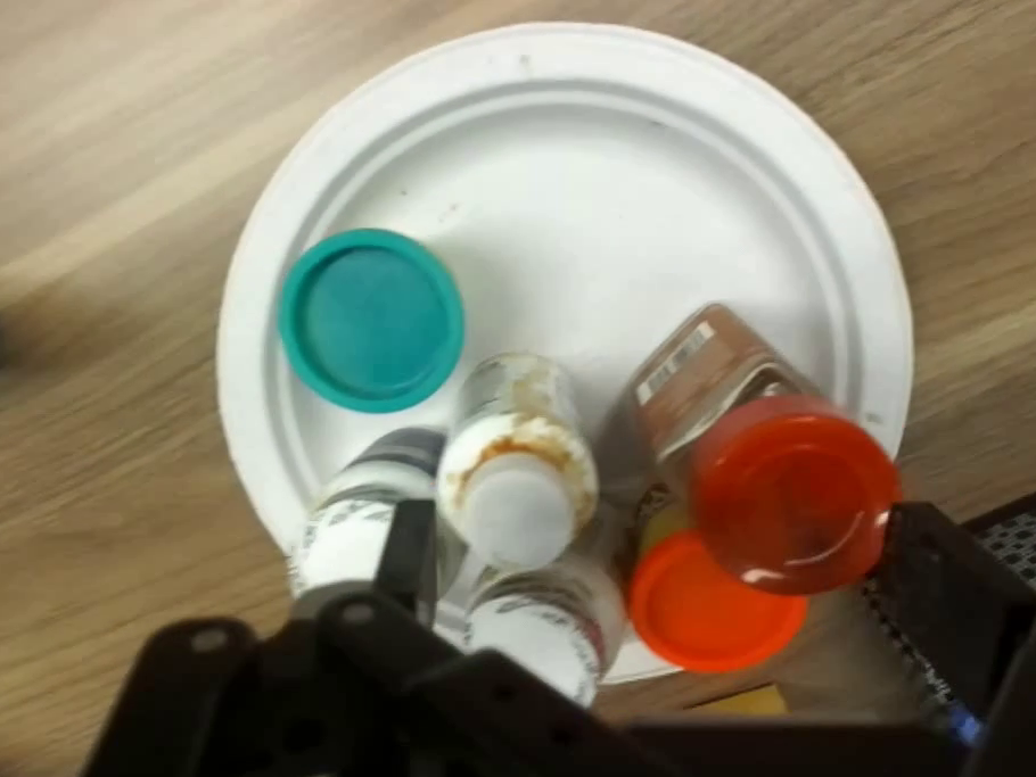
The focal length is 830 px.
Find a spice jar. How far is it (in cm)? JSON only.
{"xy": [781, 473], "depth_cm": 17.5}
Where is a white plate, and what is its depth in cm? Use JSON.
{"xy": [619, 186], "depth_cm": 26.4}
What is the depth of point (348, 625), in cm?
11.2
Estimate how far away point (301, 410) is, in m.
0.290
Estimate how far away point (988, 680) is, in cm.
12.7
